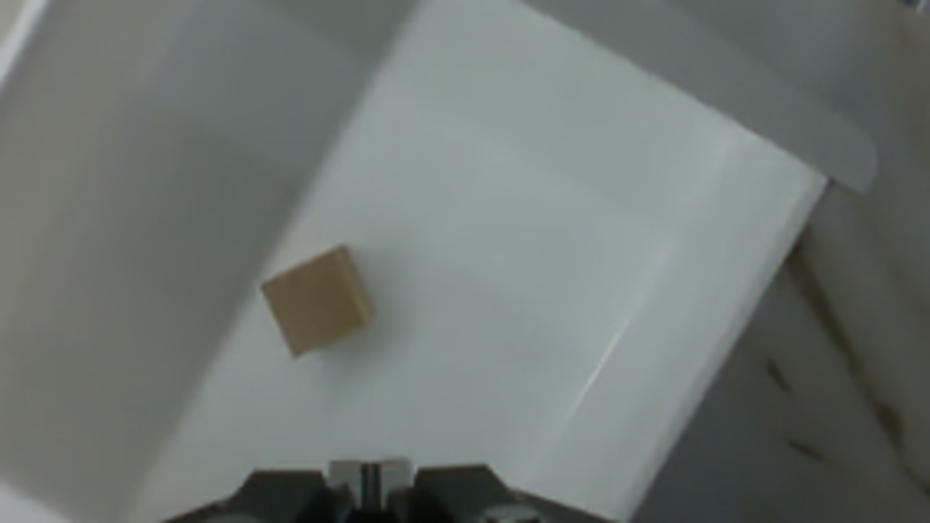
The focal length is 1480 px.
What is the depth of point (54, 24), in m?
0.30
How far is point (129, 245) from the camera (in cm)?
37.7
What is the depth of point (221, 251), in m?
0.38
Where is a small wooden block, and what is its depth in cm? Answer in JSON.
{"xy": [317, 300], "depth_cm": 36.2}
